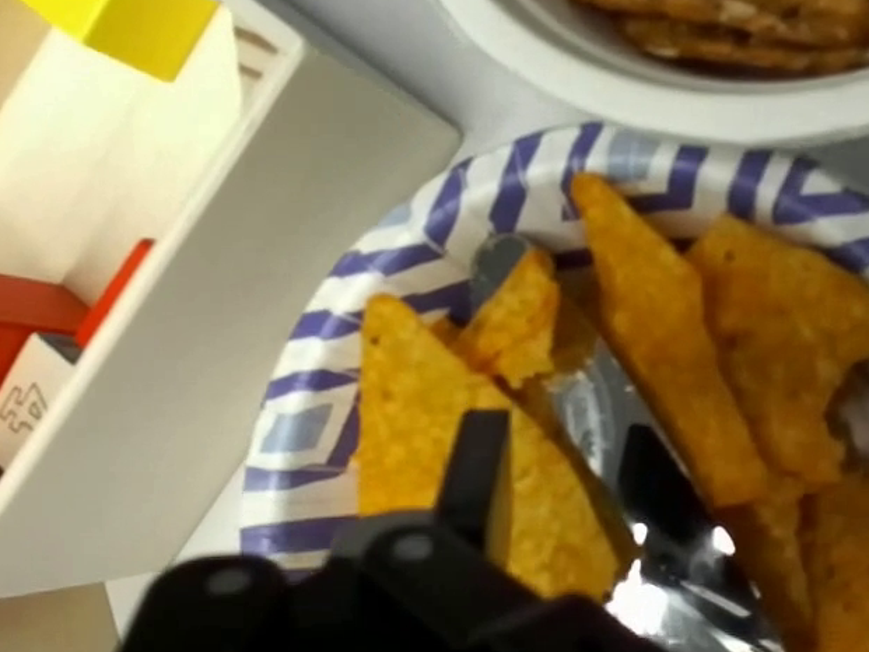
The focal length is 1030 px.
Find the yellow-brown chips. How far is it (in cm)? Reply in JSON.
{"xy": [782, 326], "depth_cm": 17.1}
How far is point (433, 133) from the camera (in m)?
0.227
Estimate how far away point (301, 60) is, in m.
0.183
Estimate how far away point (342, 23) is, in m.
0.252
